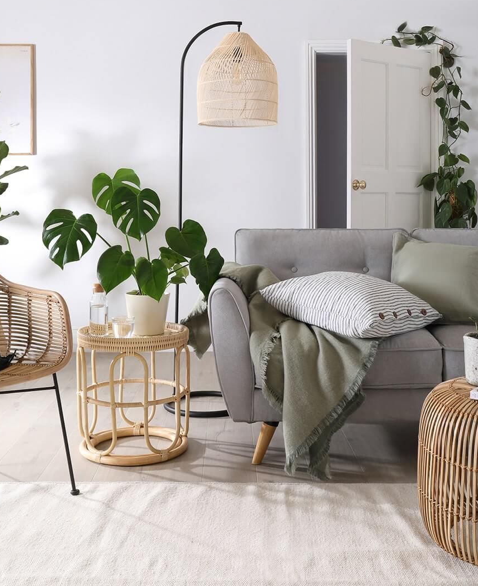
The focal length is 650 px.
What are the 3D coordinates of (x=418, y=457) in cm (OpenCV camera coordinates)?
(49, 45, 179)

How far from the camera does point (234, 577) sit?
1616 mm

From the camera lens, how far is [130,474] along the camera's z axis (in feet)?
7.51

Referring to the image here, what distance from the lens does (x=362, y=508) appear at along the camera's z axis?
200 cm

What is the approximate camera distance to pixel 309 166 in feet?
14.4

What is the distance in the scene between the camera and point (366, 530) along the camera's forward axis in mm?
1855

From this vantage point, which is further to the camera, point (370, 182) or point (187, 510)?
point (370, 182)

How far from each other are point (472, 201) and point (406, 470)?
2.50m

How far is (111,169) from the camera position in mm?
4366

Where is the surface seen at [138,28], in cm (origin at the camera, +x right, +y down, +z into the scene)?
(-66, -175, 428)

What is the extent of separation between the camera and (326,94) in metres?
5.52

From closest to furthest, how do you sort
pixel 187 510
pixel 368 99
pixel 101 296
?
pixel 187 510, pixel 101 296, pixel 368 99

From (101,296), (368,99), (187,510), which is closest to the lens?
(187,510)

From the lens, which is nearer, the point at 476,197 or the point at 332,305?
the point at 332,305

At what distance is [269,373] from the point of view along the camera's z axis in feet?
7.28

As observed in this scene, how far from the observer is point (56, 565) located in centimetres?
166

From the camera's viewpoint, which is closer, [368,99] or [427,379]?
[427,379]

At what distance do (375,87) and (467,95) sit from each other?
2.43 feet

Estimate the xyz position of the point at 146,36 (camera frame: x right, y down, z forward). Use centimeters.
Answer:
(-61, -169, 428)

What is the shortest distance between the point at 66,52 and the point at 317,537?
142 inches

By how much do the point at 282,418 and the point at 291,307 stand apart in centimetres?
44

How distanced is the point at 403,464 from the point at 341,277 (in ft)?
2.36

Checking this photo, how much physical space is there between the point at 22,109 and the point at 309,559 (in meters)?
3.59
